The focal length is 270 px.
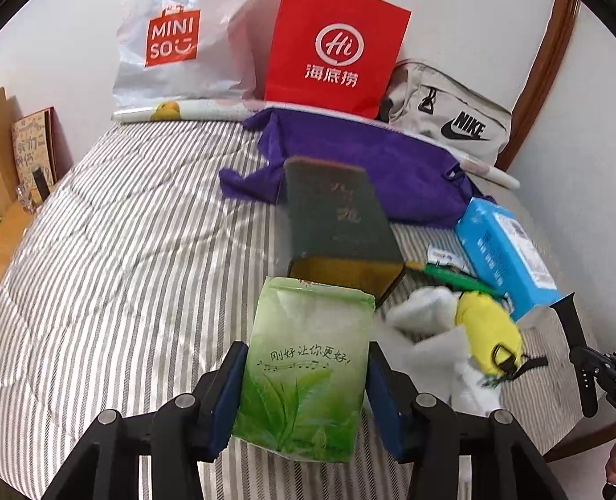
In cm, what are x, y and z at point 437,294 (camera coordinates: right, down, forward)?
(8.9, 2.9, 17.1)

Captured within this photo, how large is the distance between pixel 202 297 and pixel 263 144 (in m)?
0.22

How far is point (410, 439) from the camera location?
5.9 cm

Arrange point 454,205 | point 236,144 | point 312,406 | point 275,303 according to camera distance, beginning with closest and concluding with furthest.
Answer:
point 312,406
point 275,303
point 454,205
point 236,144

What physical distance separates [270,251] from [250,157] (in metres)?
0.17

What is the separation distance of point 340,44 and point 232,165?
30.8cm

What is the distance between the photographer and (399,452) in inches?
2.25

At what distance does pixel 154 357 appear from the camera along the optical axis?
152 millimetres

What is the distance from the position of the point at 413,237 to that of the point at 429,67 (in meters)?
0.42

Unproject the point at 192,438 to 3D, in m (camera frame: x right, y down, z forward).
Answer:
(-0.032, 0.051, 0.057)

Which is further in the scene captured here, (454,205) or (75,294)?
(454,205)

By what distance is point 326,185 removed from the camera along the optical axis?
210mm

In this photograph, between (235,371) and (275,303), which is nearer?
(235,371)

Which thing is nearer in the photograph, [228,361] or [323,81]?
[228,361]

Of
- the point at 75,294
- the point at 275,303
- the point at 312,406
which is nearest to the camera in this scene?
the point at 312,406

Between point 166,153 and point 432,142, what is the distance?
46.1cm

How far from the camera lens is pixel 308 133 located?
39.8 cm

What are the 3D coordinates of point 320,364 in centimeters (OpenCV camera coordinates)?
(0.5, 4.3, 9.8)

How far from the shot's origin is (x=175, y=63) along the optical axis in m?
0.31

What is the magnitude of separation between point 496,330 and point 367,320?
0.11 metres

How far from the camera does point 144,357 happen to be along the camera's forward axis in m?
0.15

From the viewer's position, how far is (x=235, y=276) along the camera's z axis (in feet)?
0.69

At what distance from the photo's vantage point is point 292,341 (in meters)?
0.10
